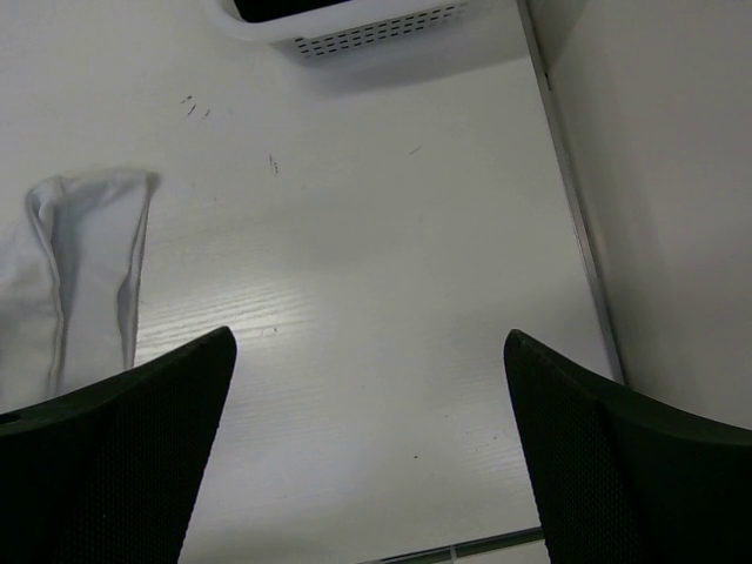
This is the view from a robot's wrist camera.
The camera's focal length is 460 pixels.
Input: whats the distance gripper tips -> the white garment at (72, 257)
Report lengths in cm.
Output: 36.0 cm
